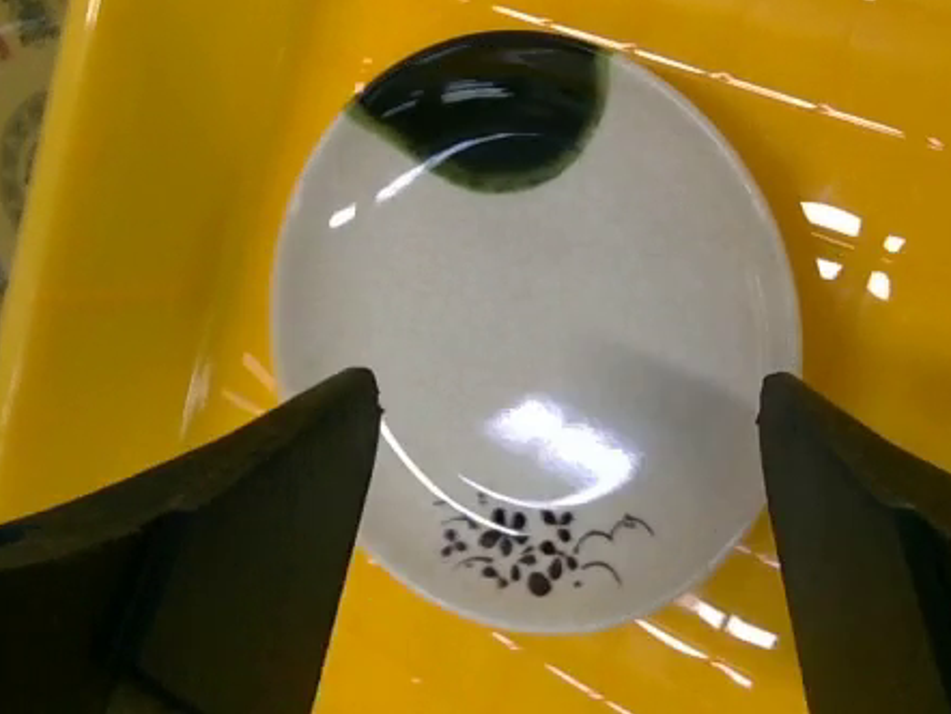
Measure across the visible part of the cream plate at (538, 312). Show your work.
True size: about 14.8 cm
Edges: (403, 62), (679, 595)
Size in pixels = sqrt((679 - 403)^2 + (595 - 62)^2) = 600 px
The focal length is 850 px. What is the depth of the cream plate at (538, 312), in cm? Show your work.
Depth = focal length * true size / size in pixels = 850 * 14.8 / 600 = 21.0 cm
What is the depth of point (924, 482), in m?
0.093
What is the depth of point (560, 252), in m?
0.217
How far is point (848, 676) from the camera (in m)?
0.095
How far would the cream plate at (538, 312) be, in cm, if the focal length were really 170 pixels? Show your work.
Depth = focal length * true size / size in pixels = 170 * 14.8 / 600 = 4.2 cm
